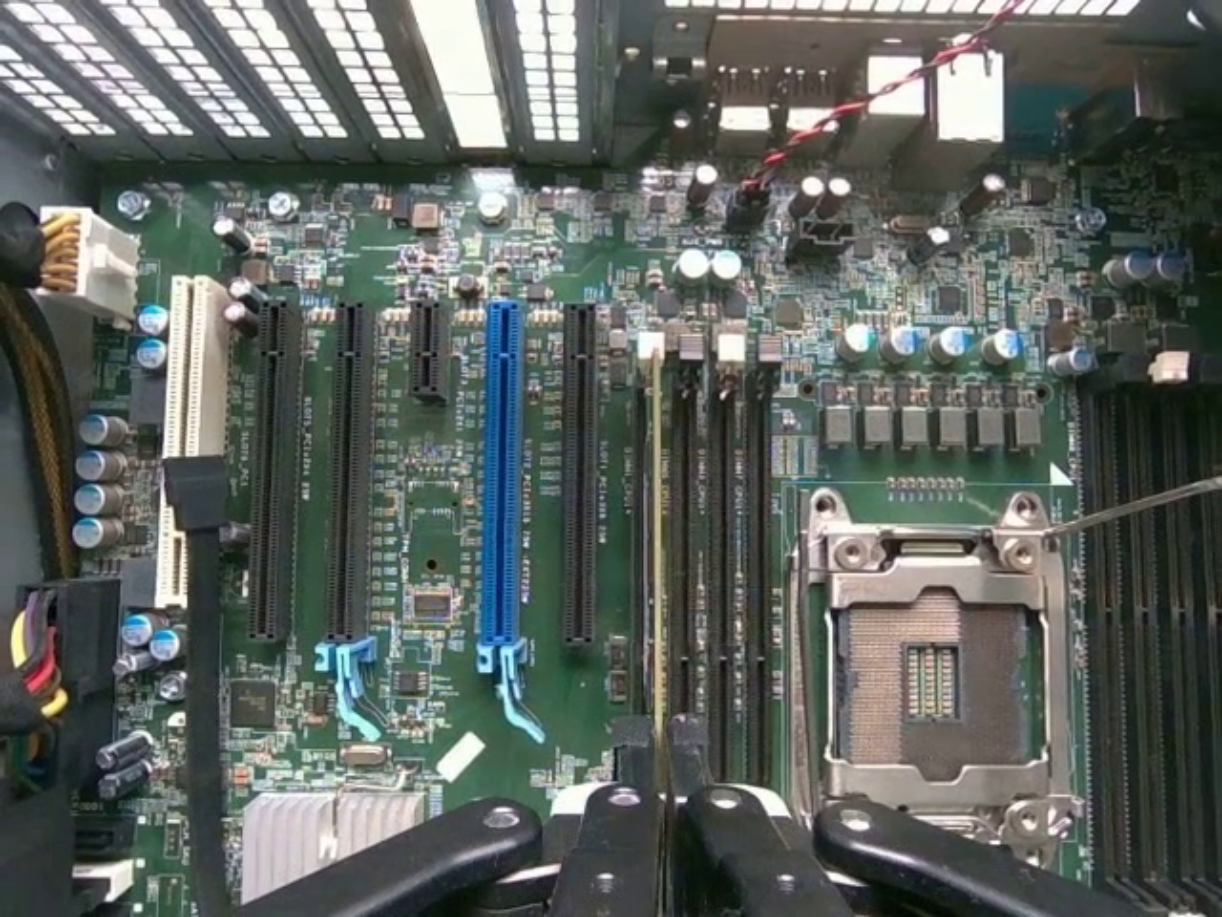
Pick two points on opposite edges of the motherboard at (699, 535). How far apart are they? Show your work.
Actual size ≈ 29.0 cm
Edge pixels: (79, 542), (1154, 530)
Size in the image = √((1154 - 79)² + (542 - 530)²) = 1075 px
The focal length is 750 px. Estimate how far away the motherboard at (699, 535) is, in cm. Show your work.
Distance = focal length · actual size / size in the image = 750 · 29.0 / 1075 = 20.2 cm
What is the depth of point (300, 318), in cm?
20.7
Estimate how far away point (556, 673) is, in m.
0.203
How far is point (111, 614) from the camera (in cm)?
19.6
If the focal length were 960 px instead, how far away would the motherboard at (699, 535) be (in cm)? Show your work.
Distance = focal length · actual size / size in the image = 960 · 29.0 / 1075 = 25.9 cm
